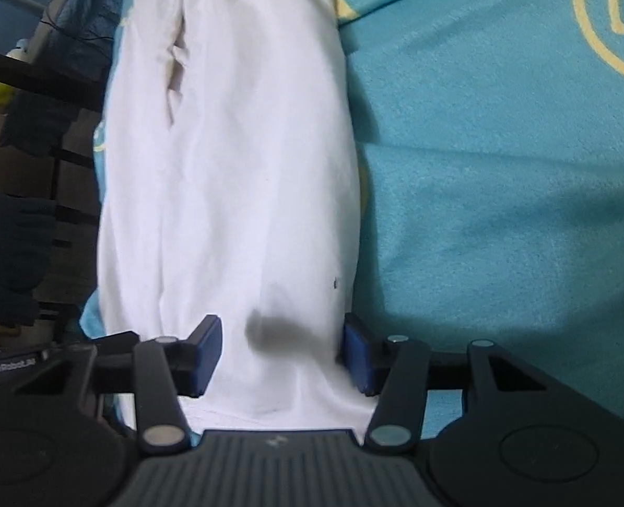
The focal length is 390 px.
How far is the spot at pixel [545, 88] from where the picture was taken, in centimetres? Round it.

13

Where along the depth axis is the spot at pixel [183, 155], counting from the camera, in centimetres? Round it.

22

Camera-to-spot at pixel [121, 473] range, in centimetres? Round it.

5

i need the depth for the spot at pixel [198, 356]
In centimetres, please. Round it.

10

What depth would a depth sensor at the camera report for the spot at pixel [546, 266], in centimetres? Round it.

13

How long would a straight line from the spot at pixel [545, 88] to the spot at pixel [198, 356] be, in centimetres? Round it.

17

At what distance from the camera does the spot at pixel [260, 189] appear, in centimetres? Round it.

18

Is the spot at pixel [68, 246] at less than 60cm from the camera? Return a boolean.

false

